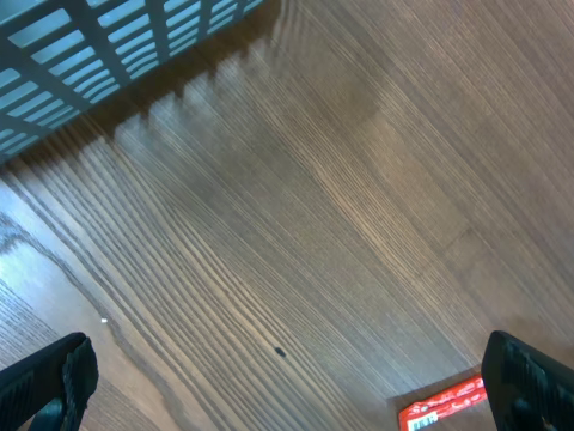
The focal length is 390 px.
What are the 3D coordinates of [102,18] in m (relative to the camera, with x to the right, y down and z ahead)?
(-0.091, -0.097, 0.191)

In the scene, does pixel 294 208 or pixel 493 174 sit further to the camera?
pixel 493 174

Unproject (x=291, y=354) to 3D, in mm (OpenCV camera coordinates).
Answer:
(4, 140, 388)

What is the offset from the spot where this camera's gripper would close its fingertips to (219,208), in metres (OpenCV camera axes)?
(-0.064, -0.040, 0.278)

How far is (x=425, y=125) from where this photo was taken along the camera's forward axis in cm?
41.4

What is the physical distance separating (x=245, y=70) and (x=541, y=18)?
349mm

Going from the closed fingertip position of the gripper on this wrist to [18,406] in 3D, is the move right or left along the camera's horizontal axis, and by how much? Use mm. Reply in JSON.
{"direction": "left", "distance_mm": 49}

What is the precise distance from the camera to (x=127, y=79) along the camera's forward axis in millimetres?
306

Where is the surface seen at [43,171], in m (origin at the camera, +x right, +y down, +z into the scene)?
(-0.216, -0.039, 0.343)

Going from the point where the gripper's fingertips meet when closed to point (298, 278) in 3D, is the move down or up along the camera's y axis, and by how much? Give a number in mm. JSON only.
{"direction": "down", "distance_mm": 29}

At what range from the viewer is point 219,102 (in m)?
0.37

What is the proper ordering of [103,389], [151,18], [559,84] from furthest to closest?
[559,84]
[103,389]
[151,18]

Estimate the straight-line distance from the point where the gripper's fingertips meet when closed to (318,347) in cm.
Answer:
31.6

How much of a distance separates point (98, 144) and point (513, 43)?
0.45 metres

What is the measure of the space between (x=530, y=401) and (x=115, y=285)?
0.35 metres

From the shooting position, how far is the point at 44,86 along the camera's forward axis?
0.22 metres

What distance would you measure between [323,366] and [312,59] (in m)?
0.31

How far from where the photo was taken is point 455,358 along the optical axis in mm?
423

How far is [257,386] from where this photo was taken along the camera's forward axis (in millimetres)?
382

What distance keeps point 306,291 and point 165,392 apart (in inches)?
6.46

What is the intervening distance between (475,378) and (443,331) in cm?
6.8

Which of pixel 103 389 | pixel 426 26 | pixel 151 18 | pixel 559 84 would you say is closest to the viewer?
pixel 151 18

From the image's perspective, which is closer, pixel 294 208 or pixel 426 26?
pixel 294 208

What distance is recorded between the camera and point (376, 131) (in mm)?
403

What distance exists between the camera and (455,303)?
16.61 inches

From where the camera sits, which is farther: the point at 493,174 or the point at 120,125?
the point at 493,174

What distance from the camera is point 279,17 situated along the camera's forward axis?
1.257 ft
